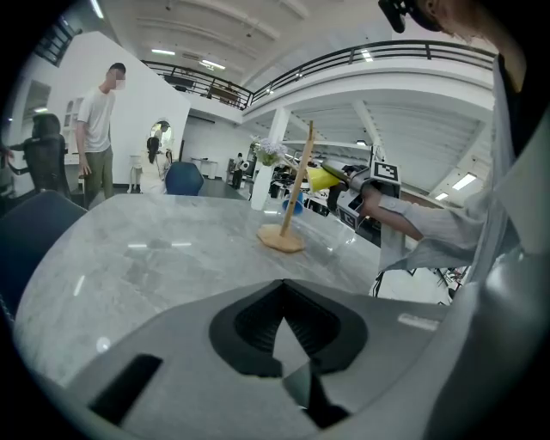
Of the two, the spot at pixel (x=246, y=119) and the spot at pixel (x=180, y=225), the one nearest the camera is the spot at pixel (x=180, y=225).
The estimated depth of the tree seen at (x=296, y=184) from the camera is 36 cm.
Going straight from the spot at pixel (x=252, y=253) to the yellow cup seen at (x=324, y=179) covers 26 cm.
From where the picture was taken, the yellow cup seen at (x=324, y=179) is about 32 cm away.
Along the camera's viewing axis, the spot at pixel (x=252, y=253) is 31 cm out.
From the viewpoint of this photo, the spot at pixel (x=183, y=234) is 29 cm away.
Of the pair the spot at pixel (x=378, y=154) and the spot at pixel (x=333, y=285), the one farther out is the spot at pixel (x=378, y=154).
